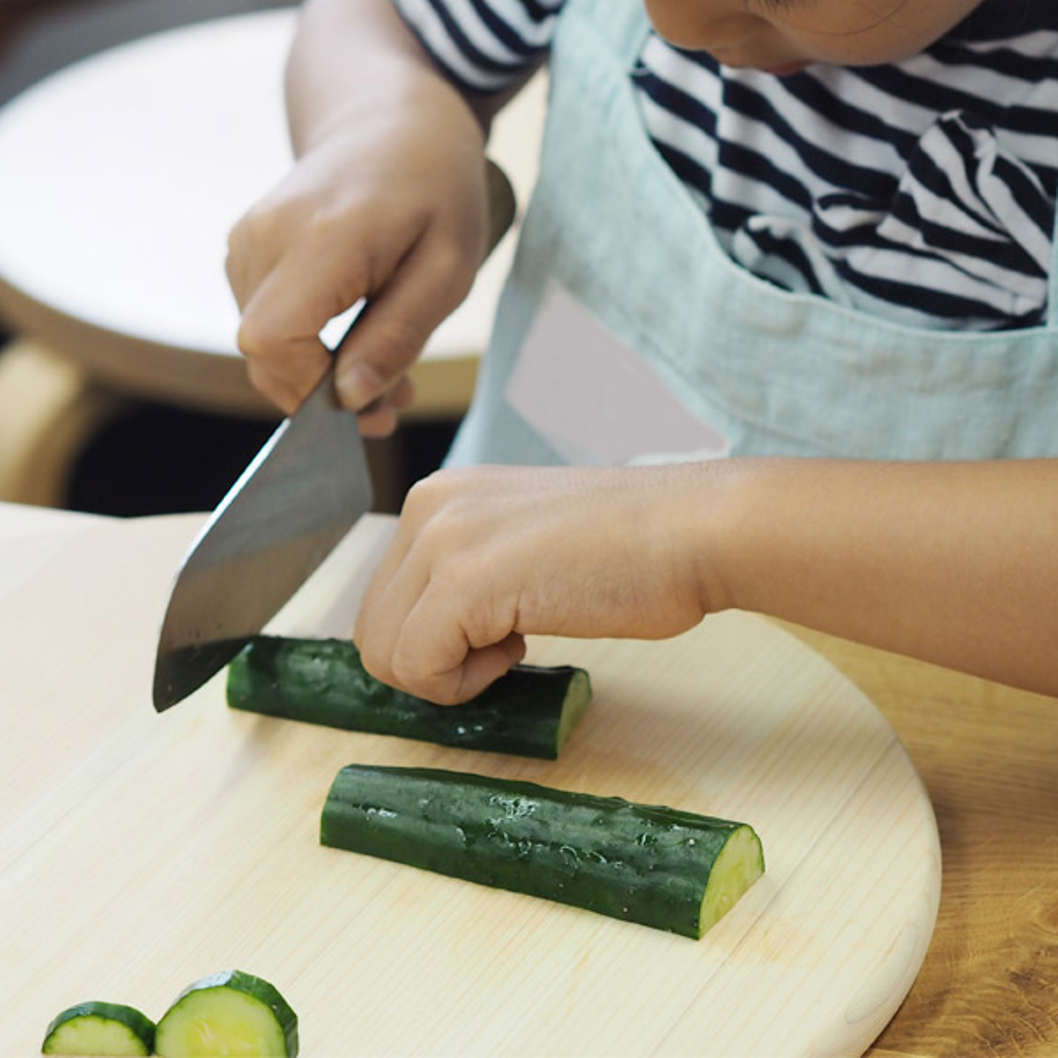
The width of the knife @ 275,526 is 1.3 inches.
The distance of the knife @ 275,526 from the cucumber @ 549,843 is about 5.5 inches.
The cucumber @ 549,843 is approximately 1.1 inches in width.
Based on the photo, the length of the cucumber @ 549,843 is estimated at 4.4 inches.
The knife @ 275,526 appears at a camera distance of 28.1 inches.
